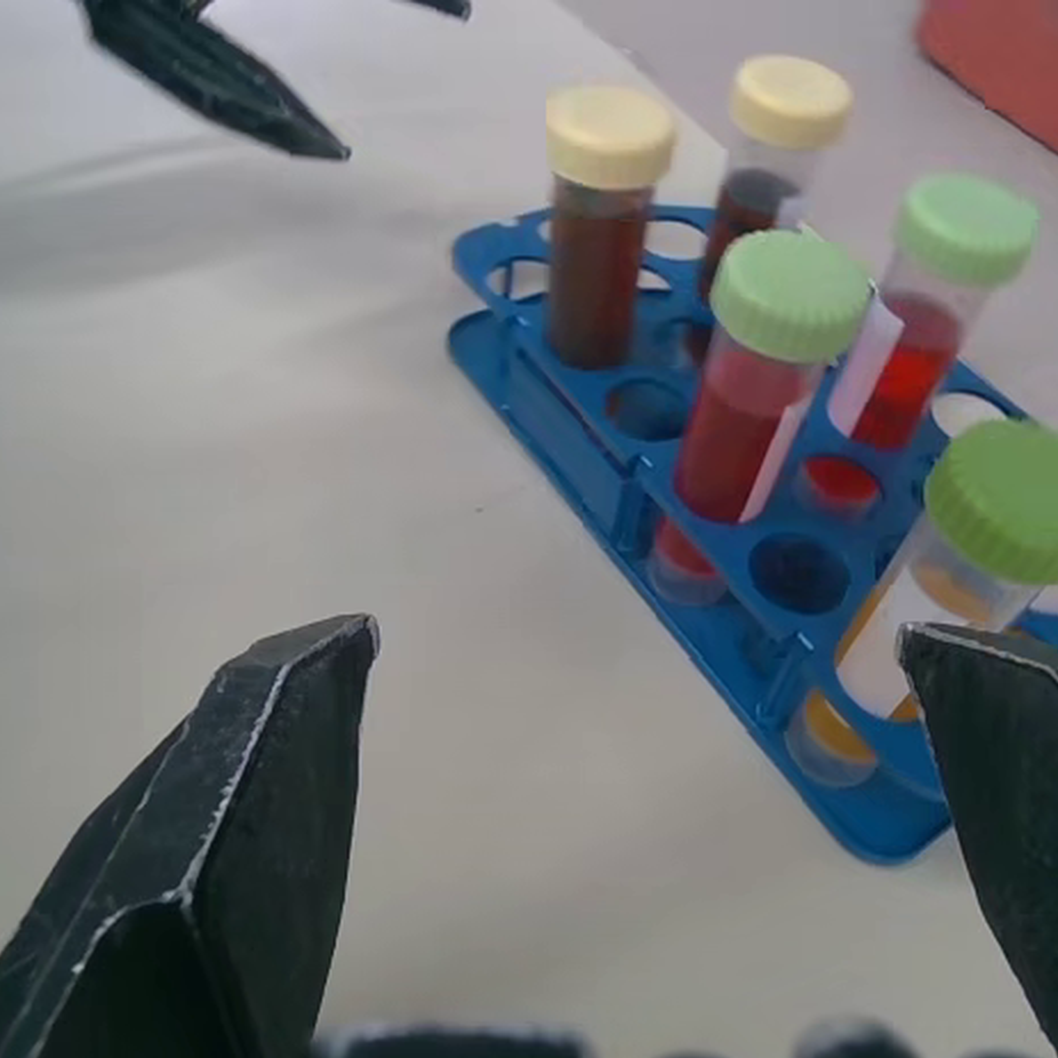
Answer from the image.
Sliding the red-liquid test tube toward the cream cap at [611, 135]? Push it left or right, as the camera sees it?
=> left
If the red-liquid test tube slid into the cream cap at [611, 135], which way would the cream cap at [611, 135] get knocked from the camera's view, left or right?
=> left
